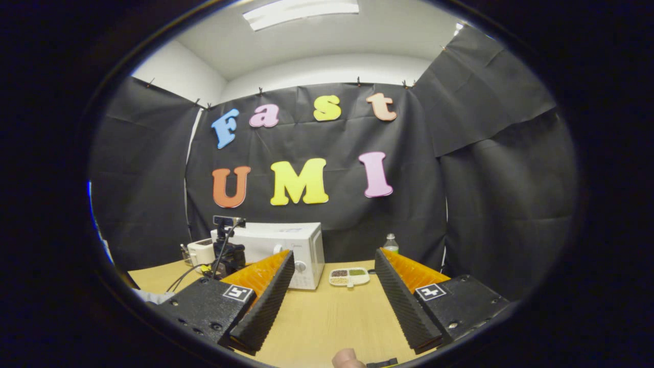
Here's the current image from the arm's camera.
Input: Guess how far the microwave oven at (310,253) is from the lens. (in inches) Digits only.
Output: 19.5
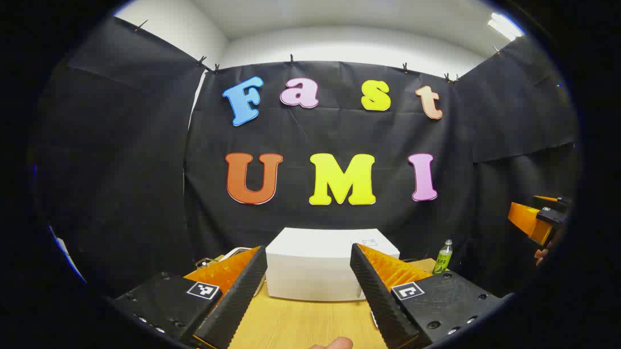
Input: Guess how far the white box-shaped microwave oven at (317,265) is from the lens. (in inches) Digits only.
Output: 17.5
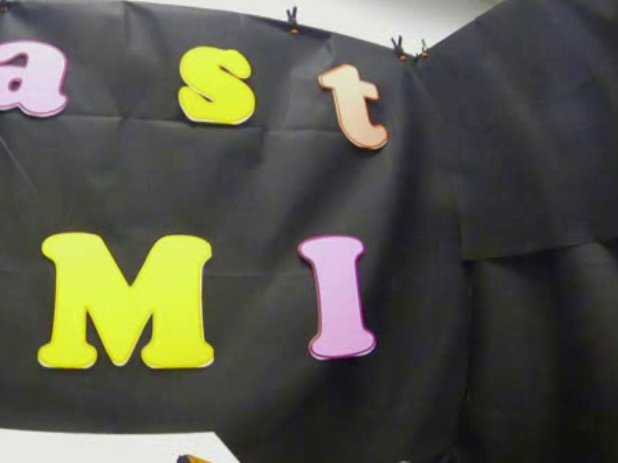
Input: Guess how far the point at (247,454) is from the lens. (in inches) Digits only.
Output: 31.3
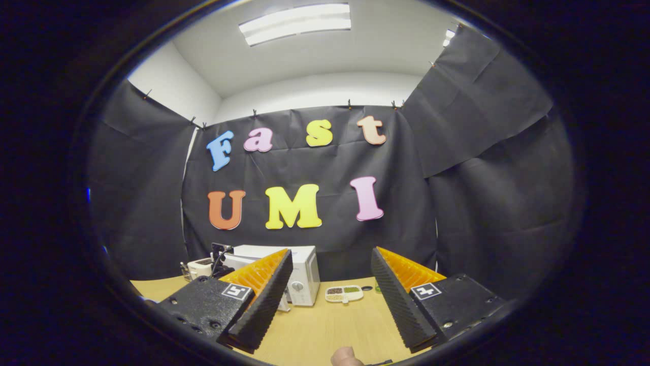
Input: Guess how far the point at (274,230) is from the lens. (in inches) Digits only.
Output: 36.9
